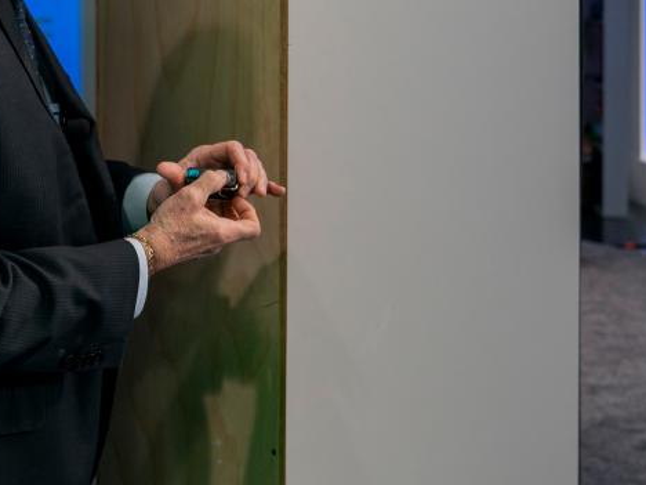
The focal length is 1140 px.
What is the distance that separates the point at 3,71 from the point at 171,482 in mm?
776

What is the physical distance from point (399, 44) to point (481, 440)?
0.63 m

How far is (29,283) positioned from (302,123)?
0.45m

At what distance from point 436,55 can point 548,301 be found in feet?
1.53

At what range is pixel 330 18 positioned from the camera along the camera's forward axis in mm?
1496

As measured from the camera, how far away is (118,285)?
1.26 meters

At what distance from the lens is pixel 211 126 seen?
5.27ft

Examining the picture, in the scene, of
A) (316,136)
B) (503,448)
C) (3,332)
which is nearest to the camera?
(3,332)

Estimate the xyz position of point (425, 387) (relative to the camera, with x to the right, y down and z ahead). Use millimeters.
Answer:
(151, 212, 1697)

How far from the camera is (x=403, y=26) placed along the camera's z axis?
1583 mm

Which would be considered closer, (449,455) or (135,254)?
(135,254)

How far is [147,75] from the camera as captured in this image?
174cm

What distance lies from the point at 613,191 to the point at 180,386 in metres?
6.65

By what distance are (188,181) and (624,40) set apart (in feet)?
23.0

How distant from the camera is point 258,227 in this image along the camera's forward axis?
1.41 m

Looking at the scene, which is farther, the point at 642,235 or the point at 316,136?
the point at 642,235

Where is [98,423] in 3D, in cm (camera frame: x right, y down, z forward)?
(-28, 23, 146)

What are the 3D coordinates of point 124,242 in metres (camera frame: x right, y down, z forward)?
(-0.22, 0.00, 1.30)

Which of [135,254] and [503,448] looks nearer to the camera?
[135,254]

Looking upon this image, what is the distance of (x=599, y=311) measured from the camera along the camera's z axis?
15.0 ft

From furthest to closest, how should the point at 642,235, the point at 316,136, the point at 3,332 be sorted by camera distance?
1. the point at 642,235
2. the point at 316,136
3. the point at 3,332

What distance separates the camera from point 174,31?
65.2 inches

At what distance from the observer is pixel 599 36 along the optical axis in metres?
8.01
